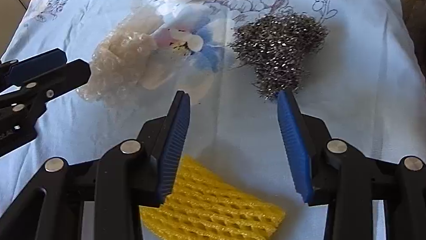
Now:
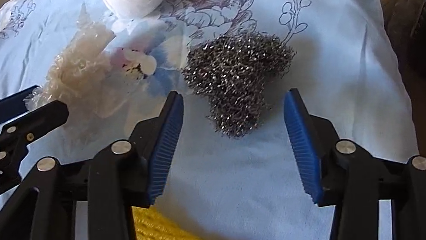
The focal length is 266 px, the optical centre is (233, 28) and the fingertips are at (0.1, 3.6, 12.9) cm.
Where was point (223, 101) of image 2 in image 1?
[272, 66]
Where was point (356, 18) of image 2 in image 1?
[378, 6]
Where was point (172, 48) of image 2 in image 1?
[216, 29]
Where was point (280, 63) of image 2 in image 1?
[316, 39]
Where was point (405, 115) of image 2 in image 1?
[420, 90]
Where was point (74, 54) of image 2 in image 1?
[126, 30]
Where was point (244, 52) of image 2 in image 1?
[288, 26]
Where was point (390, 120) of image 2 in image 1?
[408, 95]
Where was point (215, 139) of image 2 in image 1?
[259, 104]
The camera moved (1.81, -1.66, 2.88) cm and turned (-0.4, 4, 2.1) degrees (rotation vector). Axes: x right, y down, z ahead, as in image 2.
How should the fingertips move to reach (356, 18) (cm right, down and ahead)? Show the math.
In image 1: (378, 6)
Lens distortion: too large to triangulate
Depth ≈ 17.3 cm
Right of the camera ≈ 8.7 cm
Down from the camera ≈ -0.7 cm
Offset = (right, down, depth) - fingertips = (8.7, -0.7, 17.3) - (0.1, 3.6, 12.9) = (8.6, -4.3, 4.4) cm
Is that point where the fingertips would close? no
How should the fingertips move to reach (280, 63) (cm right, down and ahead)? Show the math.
In image 1: (316, 39)
Lens distortion: small
With the camera's turn undone = (316, 39) rotated by (0.4, -4, -2.1) degrees = (296, 34)
Shift in y = 34 - 63 = -29 px
Pixels from centre = 34 - 28 = 6 px
Depth = (focal length · move down - pixels from centre · move ahead) / shift = (266 · (-1.66) - 6 · 2.88) / (-29) = (-441.56 - 17.28) / (-29) = -458.84 / (-29) = 15.8 cm
Right of the camera = (x - centre x) · depth / focal length = (280 - 233) · 15.8 / 266 = 2.8 cm
Down from the camera = (y - centre y) · depth / focal length = (63 - 28) · 15.8 / 266 = 2.1 cm
Offset = (right, down, depth) - fingertips = (2.8, 2.1, 15.8) - (0.1, 3.6, 12.9) = (2.7, -1.5, 2.9) cm
Is that point where the fingertips would close? no
